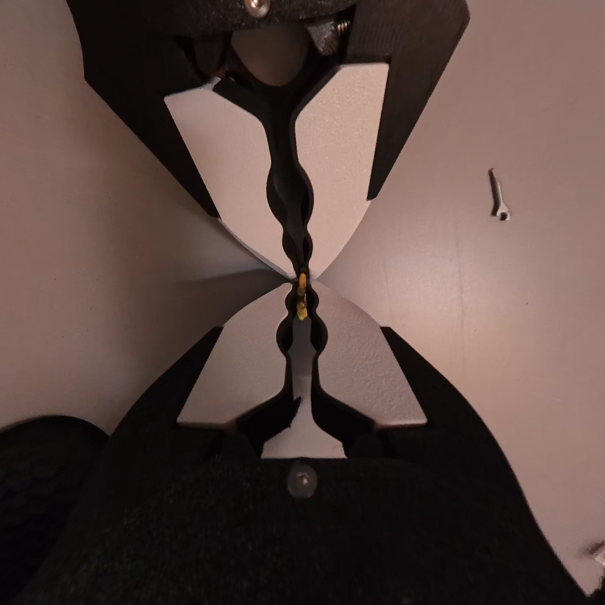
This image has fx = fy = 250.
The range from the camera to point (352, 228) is 10.8 centimetres.
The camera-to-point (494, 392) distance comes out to 17.1 centimetres.
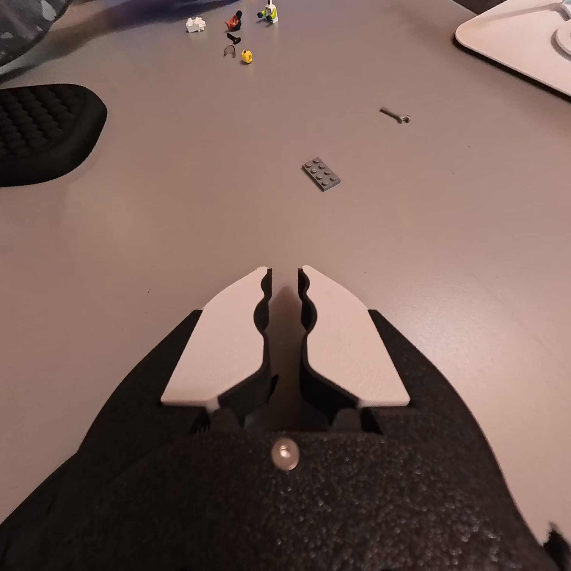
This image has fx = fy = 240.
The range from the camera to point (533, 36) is 23.7 centimetres.
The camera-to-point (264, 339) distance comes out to 8.1 centimetres.
